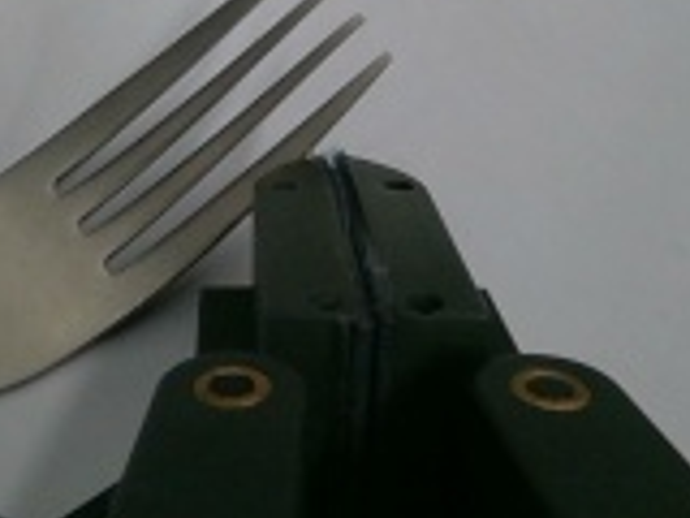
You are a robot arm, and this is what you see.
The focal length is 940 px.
Find the real distance, not the image one, between the spot at pixel (x=571, y=403) and the spot at pixel (x=286, y=123). about 67 mm
Does the camera see the spot at pixel (x=515, y=144) at a greater distance than the spot at pixel (x=79, y=472)? yes
Which object, the spot at pixel (x=618, y=412) or the spot at pixel (x=92, y=222), has more distance to the camera? the spot at pixel (x=92, y=222)
Say whether the spot at pixel (x=286, y=123) is located less than 70 mm from the camera that shot this. no
Which is nearer to us in this shot, the spot at pixel (x=571, y=403) or the spot at pixel (x=40, y=304)? the spot at pixel (x=571, y=403)
For the log: distance between the spot at pixel (x=79, y=472) and the spot at pixel (x=515, y=144)? about 73 mm
How far apart, point to point, are the spot at pixel (x=92, y=222) and the spot at pixel (x=40, y=304)? about 13 mm
